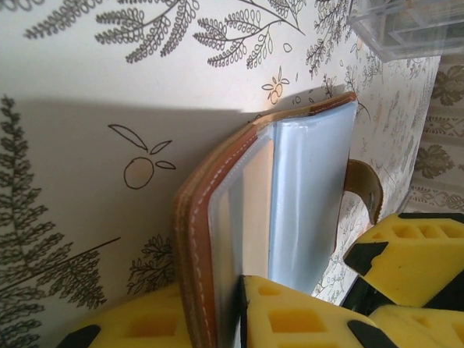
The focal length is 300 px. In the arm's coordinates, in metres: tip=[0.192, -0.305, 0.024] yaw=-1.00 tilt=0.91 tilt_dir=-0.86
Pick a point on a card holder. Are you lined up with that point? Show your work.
Card holder: pixel (256, 209)
Spot straight below the gripper: (196, 276)
Error right in the image: about 0.020 m
Error up in the image: about 0.019 m
Image right, in the arm's axes = (cos(yaw), sin(yaw)) = (cos(-1.00), sin(-1.00)) = (0.540, -0.841)
Image up, in the arm's axes = (-sin(yaw), cos(yaw)) = (0.841, 0.540)
Move = error right * image right + error up * image up = 0.020 * (0.540, -0.841) + 0.019 * (0.841, 0.540) = (0.027, -0.007) m
Goal = tip + move = (0.192, -0.305) + (0.027, -0.007) = (0.219, -0.312) m
Length of the move = sqrt(0.027^2 + (-0.007)^2) = 0.028 m
Lined up (within 0.02 m)? 0.028 >= 0.02, so no
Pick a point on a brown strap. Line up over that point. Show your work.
Brown strap: pixel (363, 182)
Spot straight below the gripper: (196, 276)
Error right in the image: about 0.119 m
Error up in the image: about 0.002 m
Image right, in the arm's axes = (cos(yaw), sin(yaw)) = (cos(-1.00), sin(-1.00)) = (0.540, -0.841)
Image up, in the arm's axes = (-sin(yaw), cos(yaw)) = (0.841, 0.540)
Move = error right * image right + error up * image up = 0.119 * (0.540, -0.841) + 0.002 * (0.841, 0.540) = (0.066, -0.099) m
Goal = tip + move = (0.192, -0.305) + (0.066, -0.099) = (0.258, -0.404) m
Length of the move = sqrt(0.066^2 + (-0.099)^2) = 0.119 m
Lined up before moving (within 0.02 m)? 0.119 >= 0.02, so no
